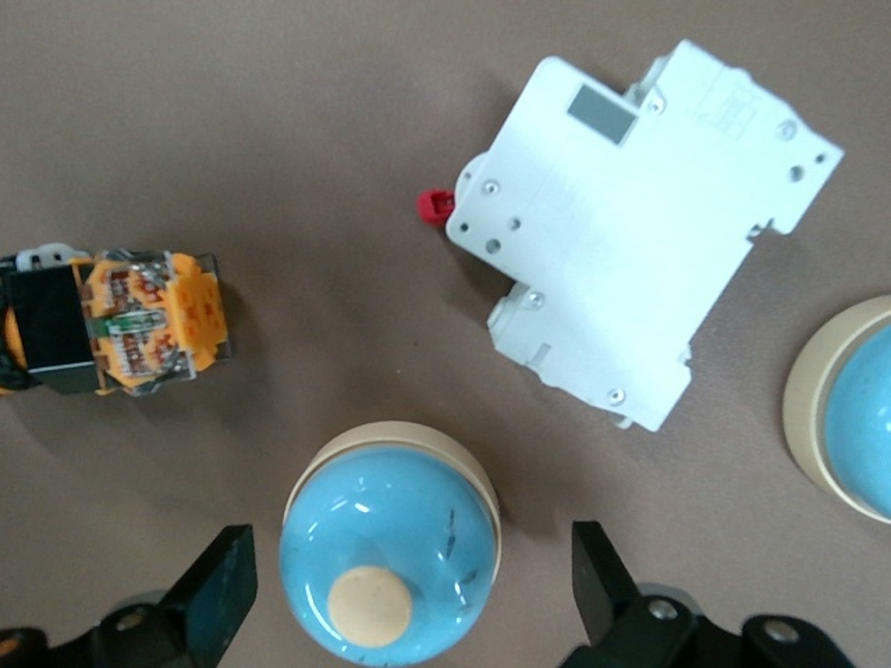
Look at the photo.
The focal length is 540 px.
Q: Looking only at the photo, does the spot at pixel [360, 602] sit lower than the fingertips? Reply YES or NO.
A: YES
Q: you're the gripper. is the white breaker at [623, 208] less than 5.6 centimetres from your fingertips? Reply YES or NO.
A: NO
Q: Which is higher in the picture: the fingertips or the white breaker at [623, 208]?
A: the white breaker at [623, 208]
